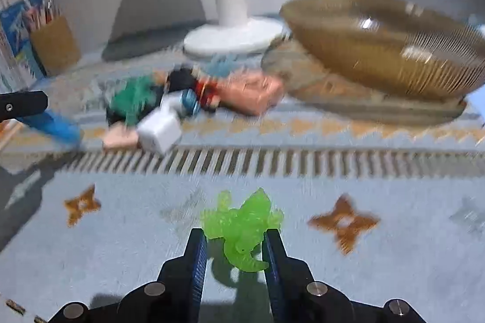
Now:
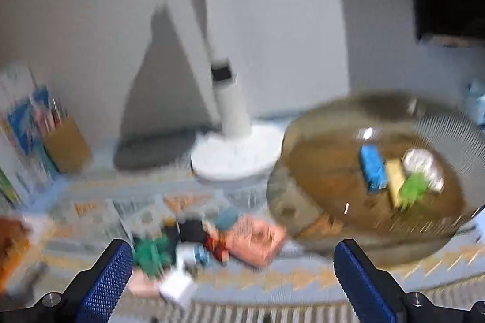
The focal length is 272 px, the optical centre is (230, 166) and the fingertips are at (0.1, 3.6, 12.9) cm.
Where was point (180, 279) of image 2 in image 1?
[162, 117]
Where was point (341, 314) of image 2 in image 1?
[349, 161]
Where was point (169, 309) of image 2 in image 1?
[146, 158]
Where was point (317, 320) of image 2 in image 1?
[320, 164]
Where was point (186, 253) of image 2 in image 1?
[172, 99]
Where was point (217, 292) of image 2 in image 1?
[203, 138]
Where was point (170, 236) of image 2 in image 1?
[156, 86]
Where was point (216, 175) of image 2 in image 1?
[208, 50]
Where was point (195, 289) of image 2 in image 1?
[178, 136]
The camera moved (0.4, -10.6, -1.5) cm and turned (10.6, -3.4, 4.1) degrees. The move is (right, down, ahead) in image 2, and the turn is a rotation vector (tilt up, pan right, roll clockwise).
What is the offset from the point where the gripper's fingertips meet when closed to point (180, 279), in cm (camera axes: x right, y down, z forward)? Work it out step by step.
Same point in image 1: (162, 117)
Lens distortion: too large to triangulate
Depth by eye: about 24.5 cm
Right of the camera: about -4.9 cm
Down from the camera: about 10.9 cm
From the fingertips = (right, down, depth) - fingertips = (-4.9, 10.9, 24.5) - (0.1, 3.6, 12.9) = (-5.0, 7.3, 11.6) cm
If I closed now, would that point be between the fingertips? no
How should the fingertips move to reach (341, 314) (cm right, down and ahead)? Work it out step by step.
Same point in image 1: (349, 161)
Lens distortion: too large to triangulate
Depth by eye: about 19.8 cm
Right of the camera: about 9.7 cm
Down from the camera: about 12.9 cm
From the fingertips = (right, down, depth) - fingertips = (9.7, 12.9, 19.8) - (0.1, 3.6, 12.9) = (9.6, 9.3, 6.9) cm
If I closed now, would that point be between the fingertips? no
